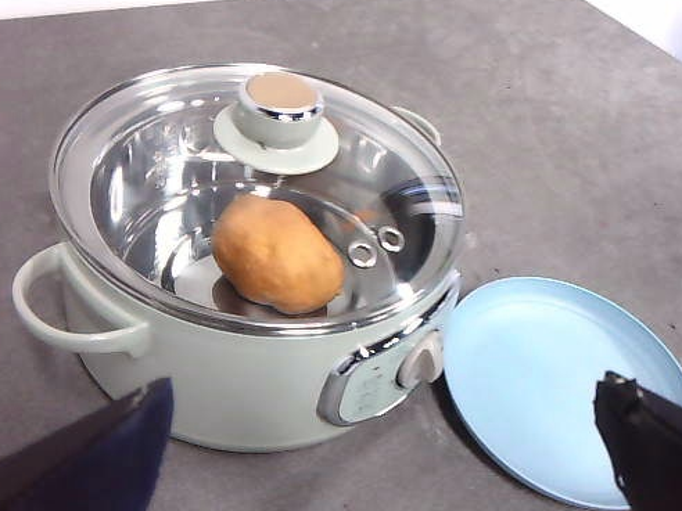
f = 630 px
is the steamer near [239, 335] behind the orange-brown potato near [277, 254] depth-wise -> No
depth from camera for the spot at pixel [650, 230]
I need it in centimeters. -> 64.0 centimeters.
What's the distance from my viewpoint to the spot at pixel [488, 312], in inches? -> Approximately 19.9 inches.
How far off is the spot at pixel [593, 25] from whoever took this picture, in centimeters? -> Roughly 101.2 centimeters from the viewpoint.
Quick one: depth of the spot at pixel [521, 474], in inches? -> It's 15.6 inches away.
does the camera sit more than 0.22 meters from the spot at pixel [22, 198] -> Yes
